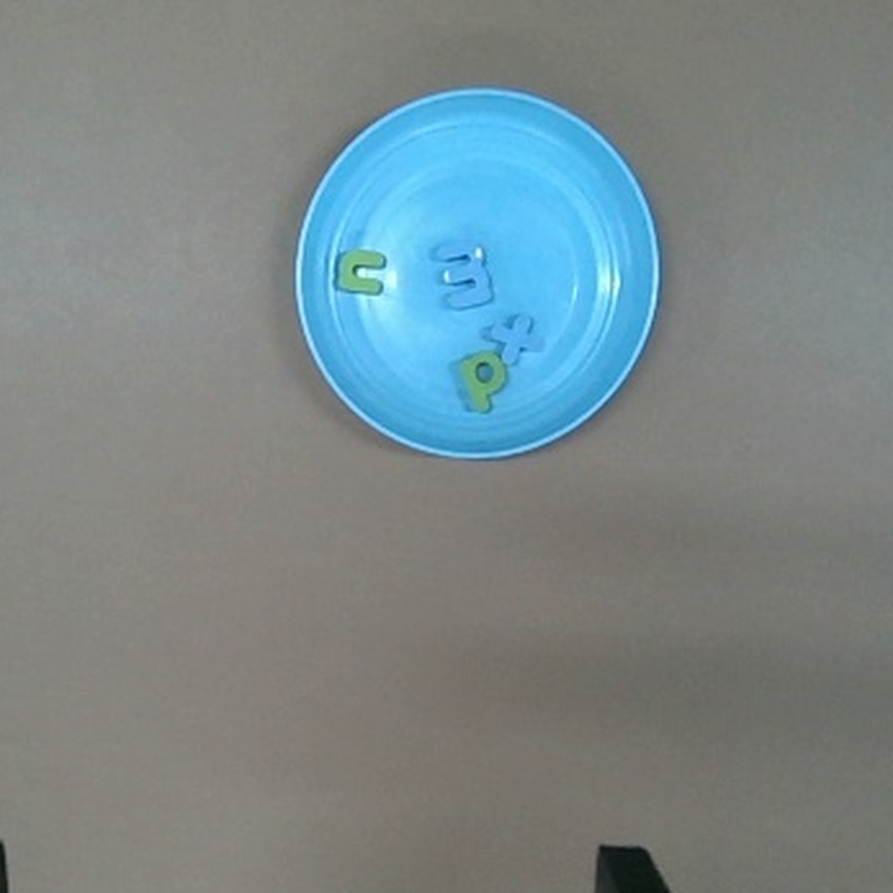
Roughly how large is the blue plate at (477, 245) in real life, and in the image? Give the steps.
Actual span ≈ 19.8 cm
Edge pixels: (478, 91), (478, 456)
Span in the image = 456 − 91 = 365 px
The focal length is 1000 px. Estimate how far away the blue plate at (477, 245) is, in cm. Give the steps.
Distance from the camera = focal length × actual span ÷ span in the image = 1000 × 19.8 ÷ 365 = 54.2 cm
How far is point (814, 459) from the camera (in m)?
0.58
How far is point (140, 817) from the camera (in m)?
0.63
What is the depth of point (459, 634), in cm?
60.7
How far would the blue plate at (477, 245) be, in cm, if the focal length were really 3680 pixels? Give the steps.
Distance from the camera = focal length × actual span ÷ span in the image = 3680 × 19.8 ÷ 365 = 199.6 cm
